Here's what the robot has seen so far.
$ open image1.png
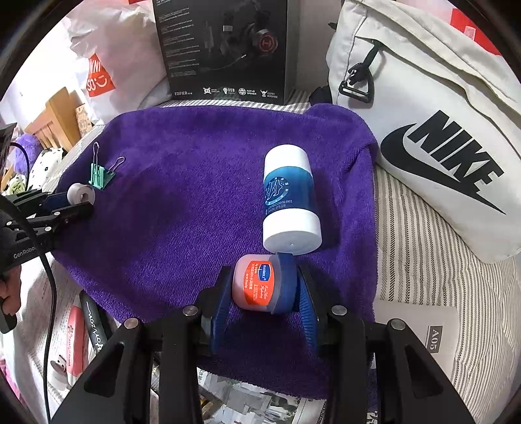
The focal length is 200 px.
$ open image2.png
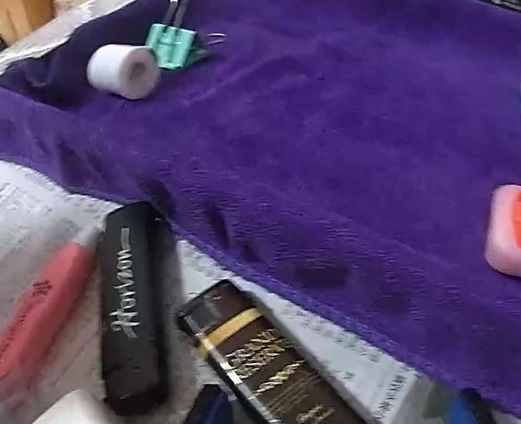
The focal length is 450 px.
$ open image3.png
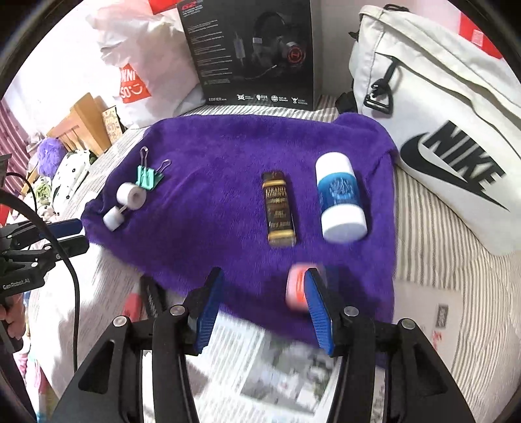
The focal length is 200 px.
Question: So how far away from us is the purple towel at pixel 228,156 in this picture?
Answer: 23.8 centimeters

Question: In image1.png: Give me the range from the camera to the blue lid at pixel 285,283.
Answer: 10.2 centimeters

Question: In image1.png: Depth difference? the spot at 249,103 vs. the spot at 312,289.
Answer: 17.6 centimeters

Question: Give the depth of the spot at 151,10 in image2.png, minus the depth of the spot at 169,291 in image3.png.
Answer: 12.8 centimeters

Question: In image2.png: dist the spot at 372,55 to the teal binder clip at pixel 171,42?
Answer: 11.9 centimeters

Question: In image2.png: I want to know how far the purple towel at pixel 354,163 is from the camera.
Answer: 18.0 centimeters

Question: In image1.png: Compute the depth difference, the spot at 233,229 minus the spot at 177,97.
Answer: -14.3 centimeters

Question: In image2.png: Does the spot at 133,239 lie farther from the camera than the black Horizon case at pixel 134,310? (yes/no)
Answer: yes

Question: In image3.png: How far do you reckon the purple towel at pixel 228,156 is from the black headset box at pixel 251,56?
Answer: 17.3 centimeters

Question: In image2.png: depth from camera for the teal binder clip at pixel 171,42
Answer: 25.9 centimeters

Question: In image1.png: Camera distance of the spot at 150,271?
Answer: 12.7 centimeters

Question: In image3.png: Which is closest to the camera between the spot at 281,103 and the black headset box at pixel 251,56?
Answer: the black headset box at pixel 251,56

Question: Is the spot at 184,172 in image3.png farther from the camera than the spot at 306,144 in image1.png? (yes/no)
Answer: yes

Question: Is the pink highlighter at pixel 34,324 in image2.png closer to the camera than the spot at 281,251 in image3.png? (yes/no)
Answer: yes

